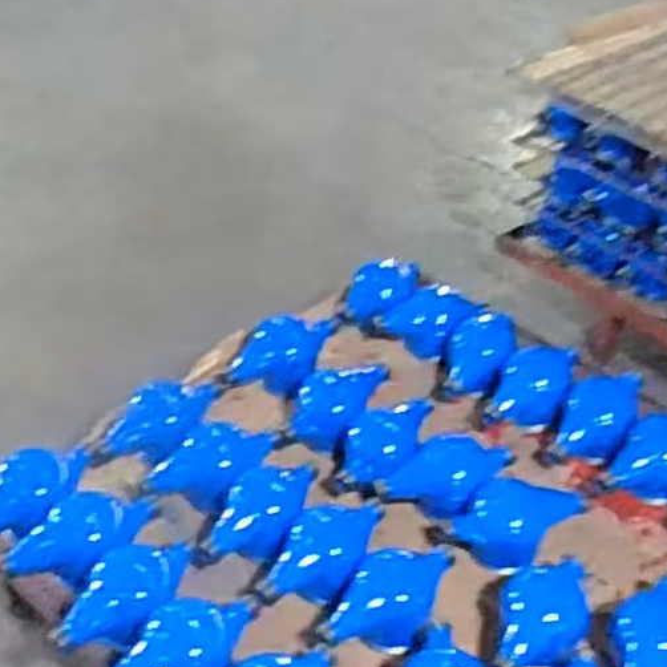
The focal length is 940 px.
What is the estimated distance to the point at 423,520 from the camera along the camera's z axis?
42.55 inches

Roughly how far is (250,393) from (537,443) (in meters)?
0.38

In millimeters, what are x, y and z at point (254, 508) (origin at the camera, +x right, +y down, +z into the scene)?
(-88, 195, 1037)

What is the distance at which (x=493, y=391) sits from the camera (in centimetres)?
123.6

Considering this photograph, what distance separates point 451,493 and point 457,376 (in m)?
0.23

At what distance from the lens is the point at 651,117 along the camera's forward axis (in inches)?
51.21

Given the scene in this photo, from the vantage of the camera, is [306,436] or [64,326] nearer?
[306,436]

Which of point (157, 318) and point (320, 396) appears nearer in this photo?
point (320, 396)

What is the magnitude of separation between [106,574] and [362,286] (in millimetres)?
601

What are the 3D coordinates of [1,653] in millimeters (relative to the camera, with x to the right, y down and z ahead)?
(-407, 393, 1148)

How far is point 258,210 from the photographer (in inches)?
76.68

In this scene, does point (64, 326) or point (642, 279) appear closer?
point (642, 279)

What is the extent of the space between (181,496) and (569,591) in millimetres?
457

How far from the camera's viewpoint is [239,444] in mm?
1115

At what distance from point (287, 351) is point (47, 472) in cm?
35.0

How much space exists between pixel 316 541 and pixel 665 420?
46.0 cm

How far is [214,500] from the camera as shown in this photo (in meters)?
1.10

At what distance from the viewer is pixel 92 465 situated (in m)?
1.12

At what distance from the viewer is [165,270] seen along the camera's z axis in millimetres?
1781

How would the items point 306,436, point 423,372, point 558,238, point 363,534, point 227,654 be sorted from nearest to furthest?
point 227,654 < point 363,534 < point 306,436 < point 423,372 < point 558,238

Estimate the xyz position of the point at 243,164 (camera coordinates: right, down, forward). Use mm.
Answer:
(-188, -355, 2076)

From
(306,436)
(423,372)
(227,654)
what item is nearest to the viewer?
(227,654)

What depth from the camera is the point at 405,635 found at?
93.4 centimetres
